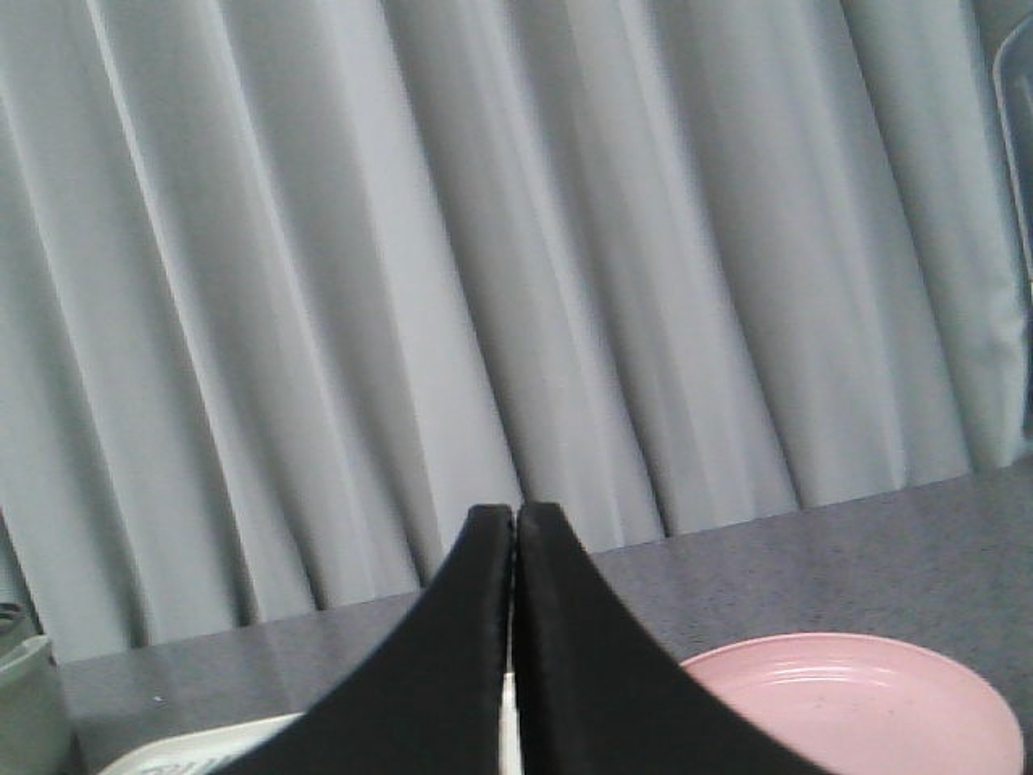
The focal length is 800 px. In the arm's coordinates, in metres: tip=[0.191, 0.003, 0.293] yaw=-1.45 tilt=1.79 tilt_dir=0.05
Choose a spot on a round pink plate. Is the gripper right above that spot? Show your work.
Round pink plate: pixel (865, 703)
Spot straight below the gripper: below the image
Gap right in the image ≈ 0.134 m
Gap up in the image ≈ 0.278 m
Image right, in the arm's axes = (cos(yaw), sin(yaw)) = (cos(-1.45), sin(-1.45)) = (0.121, -0.993)
Image up, in the arm's axes = (-sin(yaw), cos(yaw)) = (0.993, 0.121)
Move = gap right × image right + gap up × image up = 0.134 × (0.121, -0.993) + 0.278 × (0.993, 0.121) = (0.292, -0.099) m
Goal = tip + move = (0.191, 0.003) + (0.292, -0.099) = (0.483, -0.096) m
Distance to move = √(0.292² + (-0.099)²) = 0.308 m
Lined up (within 0.02 m)? 0.308 ≥ 0.02, so no
